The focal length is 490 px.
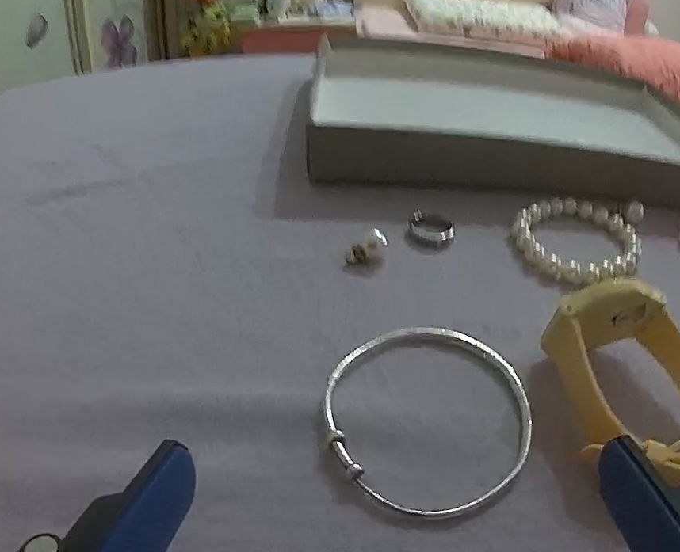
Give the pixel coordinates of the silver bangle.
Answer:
[430, 420]

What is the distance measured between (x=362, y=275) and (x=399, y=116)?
0.574 ft

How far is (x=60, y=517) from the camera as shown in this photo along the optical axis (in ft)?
0.400

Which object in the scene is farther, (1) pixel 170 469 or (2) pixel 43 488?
(2) pixel 43 488

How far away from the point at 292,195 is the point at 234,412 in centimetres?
13.4

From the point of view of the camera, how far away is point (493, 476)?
0.452 ft

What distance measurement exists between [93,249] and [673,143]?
456 millimetres

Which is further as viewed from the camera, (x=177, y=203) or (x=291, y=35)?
(x=291, y=35)

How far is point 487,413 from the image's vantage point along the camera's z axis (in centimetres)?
15.6

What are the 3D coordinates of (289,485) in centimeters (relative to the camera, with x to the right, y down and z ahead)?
(-1.6, 6.2, 13.6)

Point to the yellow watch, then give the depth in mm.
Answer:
[637,374], 166 mm

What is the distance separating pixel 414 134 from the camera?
0.789 feet

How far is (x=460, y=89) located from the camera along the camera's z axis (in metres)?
0.391

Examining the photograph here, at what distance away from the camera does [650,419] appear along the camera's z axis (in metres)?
0.150

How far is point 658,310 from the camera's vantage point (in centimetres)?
15.1

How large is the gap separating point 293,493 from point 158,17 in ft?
7.796

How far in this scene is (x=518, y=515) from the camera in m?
0.127

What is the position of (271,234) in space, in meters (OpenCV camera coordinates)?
(-0.033, -0.020, 0.230)

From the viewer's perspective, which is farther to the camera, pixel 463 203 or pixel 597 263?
pixel 463 203
